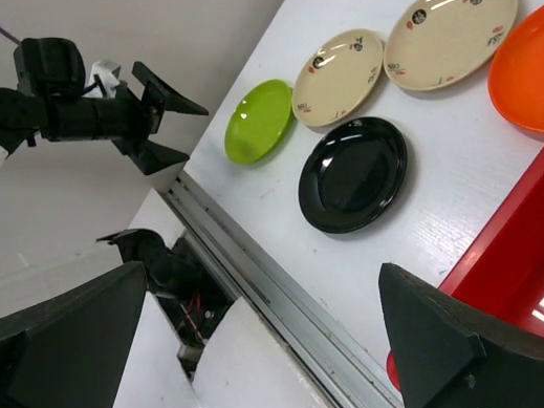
depth difference (the surface at (180, 137) farther than the surface at (132, 95)) = 27.2 centimeters.
farther target (the surface at (496, 382), the surface at (50, 76)) = The surface at (50, 76).
more distant: the surface at (64, 147) or the surface at (68, 90) = The surface at (64, 147).
the surface at (132, 95) distance from the surface at (64, 147) = 25.7 centimeters.
the surface at (500, 18) depth estimate = 43.5 centimeters.
